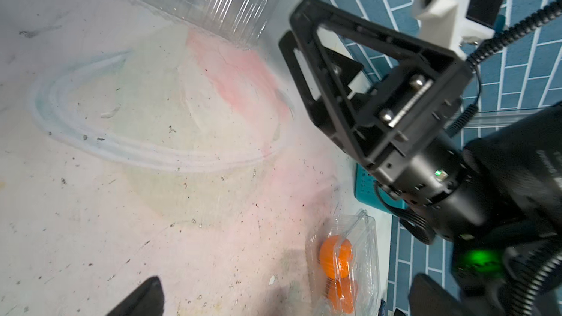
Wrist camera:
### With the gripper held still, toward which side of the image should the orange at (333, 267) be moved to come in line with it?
left

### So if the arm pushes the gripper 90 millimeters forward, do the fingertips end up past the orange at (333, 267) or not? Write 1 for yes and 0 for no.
0

